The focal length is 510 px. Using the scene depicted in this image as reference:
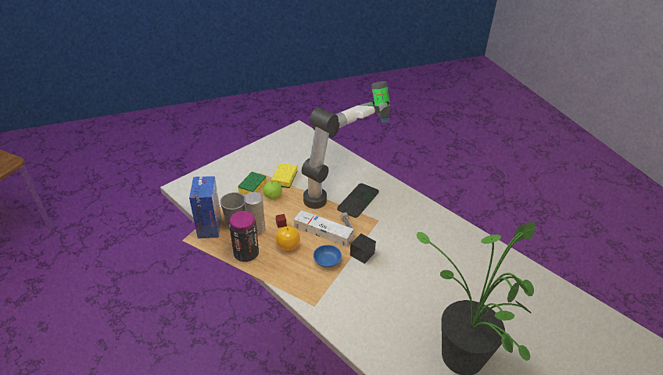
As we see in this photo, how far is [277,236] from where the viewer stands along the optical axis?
1.441 m

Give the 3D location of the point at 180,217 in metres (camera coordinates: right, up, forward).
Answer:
(-0.848, -0.170, 2.855)

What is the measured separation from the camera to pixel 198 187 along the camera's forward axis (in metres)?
1.433

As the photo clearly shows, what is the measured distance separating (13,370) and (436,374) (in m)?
1.865

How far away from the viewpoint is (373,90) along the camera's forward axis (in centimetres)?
169.6

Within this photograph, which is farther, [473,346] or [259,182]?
[259,182]

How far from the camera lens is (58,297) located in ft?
7.925

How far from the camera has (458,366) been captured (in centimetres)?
115.1

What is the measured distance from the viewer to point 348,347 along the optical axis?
123.0cm

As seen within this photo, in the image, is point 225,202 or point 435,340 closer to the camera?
point 435,340

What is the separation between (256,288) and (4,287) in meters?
1.218

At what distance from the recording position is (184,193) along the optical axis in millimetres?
1657

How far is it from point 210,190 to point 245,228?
0.167 metres

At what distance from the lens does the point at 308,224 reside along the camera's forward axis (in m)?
1.505

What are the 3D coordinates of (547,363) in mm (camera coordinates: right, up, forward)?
(515, -420, 1207)

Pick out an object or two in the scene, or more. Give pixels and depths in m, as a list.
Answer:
- sponge (252, 183): 1.661 m
- jar (244, 236): 1.362 m
- box (206, 207): 1.424 m

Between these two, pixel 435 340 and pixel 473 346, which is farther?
pixel 435 340

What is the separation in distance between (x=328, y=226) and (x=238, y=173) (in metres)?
0.427
